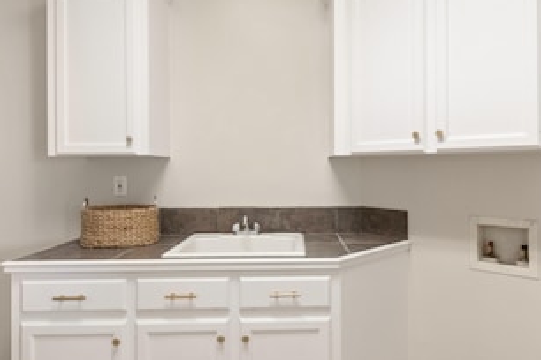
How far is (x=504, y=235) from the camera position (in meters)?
1.62

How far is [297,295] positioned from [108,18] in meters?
1.56

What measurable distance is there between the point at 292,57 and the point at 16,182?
5.51ft

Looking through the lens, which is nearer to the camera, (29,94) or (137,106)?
(137,106)

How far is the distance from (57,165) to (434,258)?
2.09 metres

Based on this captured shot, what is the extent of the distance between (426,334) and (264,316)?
86cm

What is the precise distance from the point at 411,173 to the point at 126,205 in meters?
1.56

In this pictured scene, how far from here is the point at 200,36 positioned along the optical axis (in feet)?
7.37

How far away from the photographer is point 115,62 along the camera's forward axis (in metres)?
1.96

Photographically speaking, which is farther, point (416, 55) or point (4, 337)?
point (4, 337)

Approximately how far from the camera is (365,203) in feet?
7.05

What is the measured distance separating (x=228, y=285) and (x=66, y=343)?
69 centimetres

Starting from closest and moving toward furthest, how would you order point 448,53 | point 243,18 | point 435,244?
point 448,53
point 435,244
point 243,18

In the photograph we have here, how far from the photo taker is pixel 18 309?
5.68ft

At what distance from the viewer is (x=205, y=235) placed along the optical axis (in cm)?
222

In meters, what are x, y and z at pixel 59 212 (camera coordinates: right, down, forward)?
(-1.13, 0.17, 2.35)

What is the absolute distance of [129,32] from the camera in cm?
193

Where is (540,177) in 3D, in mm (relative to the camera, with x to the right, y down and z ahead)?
(1131, -13, 1451)

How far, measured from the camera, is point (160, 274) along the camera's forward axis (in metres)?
1.67

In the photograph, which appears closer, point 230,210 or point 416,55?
point 416,55

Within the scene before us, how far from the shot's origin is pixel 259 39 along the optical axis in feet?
7.26

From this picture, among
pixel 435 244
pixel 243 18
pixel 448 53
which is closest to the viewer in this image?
pixel 448 53

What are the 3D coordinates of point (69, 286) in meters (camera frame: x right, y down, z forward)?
(-0.77, 0.42, 1.71)
